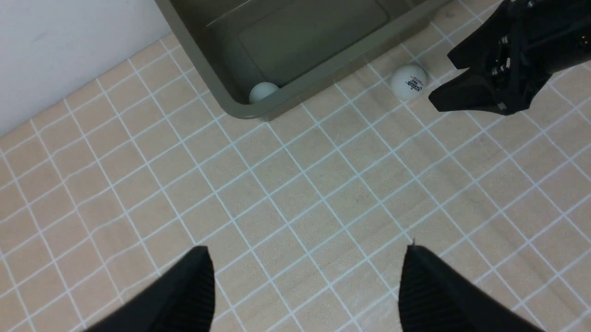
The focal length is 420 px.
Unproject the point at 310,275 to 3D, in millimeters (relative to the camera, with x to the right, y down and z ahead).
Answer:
(14, 108, 433)

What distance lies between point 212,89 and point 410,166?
0.231m

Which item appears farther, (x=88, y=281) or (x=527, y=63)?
(x=88, y=281)

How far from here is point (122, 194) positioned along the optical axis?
1.563ft

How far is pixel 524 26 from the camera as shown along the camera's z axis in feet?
1.112

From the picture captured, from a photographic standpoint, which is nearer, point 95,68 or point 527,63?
point 527,63

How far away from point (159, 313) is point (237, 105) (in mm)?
338

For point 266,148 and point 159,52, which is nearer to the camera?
point 266,148

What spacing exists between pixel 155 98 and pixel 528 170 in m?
0.441

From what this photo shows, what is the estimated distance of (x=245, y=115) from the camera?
1.315 feet

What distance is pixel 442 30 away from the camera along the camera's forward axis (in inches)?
20.78

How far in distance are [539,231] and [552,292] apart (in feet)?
0.199

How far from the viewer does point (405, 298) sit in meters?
0.113

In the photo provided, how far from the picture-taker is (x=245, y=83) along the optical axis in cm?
51.3

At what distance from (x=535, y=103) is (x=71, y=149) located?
549 millimetres

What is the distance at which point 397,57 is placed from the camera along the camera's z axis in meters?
0.517

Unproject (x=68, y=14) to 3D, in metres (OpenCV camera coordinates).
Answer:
(-0.247, -0.170, 0.452)

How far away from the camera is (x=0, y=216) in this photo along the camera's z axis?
47.8 centimetres

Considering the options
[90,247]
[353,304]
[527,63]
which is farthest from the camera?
[90,247]

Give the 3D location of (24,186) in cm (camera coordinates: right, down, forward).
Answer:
(-31.8, 1.8, 48.8)

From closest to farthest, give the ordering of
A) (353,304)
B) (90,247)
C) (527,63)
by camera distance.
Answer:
(527,63) < (353,304) < (90,247)

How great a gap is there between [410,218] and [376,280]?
0.249 ft

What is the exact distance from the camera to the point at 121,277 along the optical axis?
44.5cm
